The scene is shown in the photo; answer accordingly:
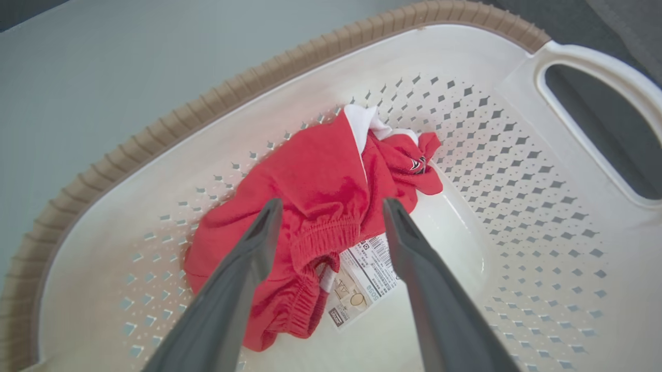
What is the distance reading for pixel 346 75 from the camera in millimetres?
163

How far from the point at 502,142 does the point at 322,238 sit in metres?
0.153

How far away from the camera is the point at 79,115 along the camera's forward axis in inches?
9.84

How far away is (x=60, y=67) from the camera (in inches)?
10.04

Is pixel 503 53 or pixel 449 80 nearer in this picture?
pixel 503 53

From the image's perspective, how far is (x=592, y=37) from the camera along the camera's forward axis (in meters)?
0.204

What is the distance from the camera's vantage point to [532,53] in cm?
14.2

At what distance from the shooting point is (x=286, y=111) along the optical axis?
0.163 m

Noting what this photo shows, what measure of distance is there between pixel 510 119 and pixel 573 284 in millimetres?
120

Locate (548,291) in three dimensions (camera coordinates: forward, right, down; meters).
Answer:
(0.173, 0.156, 0.069)

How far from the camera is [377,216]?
0.194m

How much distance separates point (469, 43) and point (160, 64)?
30.6cm

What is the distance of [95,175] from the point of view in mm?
110

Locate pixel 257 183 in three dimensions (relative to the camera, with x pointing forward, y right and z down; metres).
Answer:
(0.187, -0.056, -0.010)

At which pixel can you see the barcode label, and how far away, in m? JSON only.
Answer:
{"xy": [364, 271], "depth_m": 0.255}

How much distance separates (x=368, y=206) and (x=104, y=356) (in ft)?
0.575

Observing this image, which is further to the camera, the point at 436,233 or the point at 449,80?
the point at 436,233
